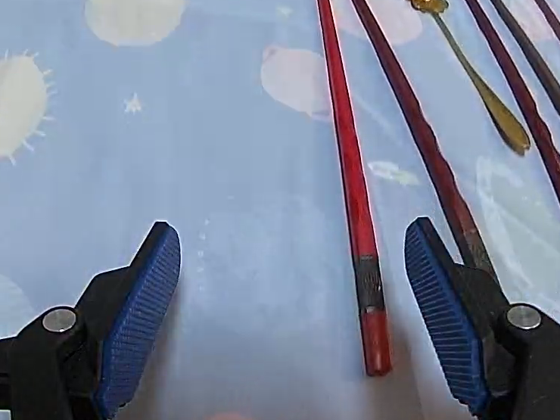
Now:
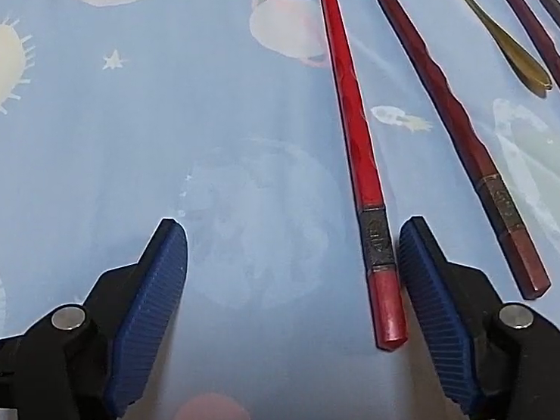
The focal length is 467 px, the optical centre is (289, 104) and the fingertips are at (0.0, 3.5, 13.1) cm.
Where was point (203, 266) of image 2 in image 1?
[220, 300]
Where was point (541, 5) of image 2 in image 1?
[527, 62]
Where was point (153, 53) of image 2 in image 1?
[170, 98]
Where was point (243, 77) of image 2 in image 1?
[254, 129]
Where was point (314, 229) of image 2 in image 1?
[317, 273]
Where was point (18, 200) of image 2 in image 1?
[48, 236]
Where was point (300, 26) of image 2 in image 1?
[306, 80]
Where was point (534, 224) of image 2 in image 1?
[504, 273]
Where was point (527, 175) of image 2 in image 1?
[501, 228]
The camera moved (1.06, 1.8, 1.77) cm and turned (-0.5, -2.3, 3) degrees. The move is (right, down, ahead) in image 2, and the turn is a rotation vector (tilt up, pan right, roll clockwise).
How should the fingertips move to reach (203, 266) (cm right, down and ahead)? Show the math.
Match in image 1: (220, 300)
Lens distortion: large, but it mostly cancels out here
With the camera's turn undone = (220, 300) rotated by (0.5, 2.3, -3) degrees = (249, 297)
Parallax in x = 249 - 203 = 46 px
Pixels from centre = 249 - 289 = -40 px
Depth = (focal length * move right - pixels from centre * move ahead) / parallax = (467 * 1.06 - (-40) * 1.77) / 46 = (495.02 - (-70.8)) / 46 = 565.82 / 46 = 12.3 cm
Right of the camera ≈ -2.4 cm
Down from the camera ≈ 4.5 cm
Offset = (right, down, depth) - fingertips = (-2.4, 4.5, 12.3) - (0.0, 3.5, 13.1) = (-2.4, 1.0, -0.8) cm
If I closed now, would that point be between the fingertips? maybe
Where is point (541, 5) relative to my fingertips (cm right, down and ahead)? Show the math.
Match in image 1: (527, 62)
Lens distortion: too large to triangulate
Estimated depth ≈ 20.0 cm
Right of the camera ≈ 12.3 cm
Down from the camera ≈ -4.8 cm
Offset = (right, down, depth) - fingertips = (12.3, -4.8, 20.0) - (0.0, 3.5, 13.1) = (12.3, -8.3, 6.9) cm
If I closed now, would that point be between the fingertips? no
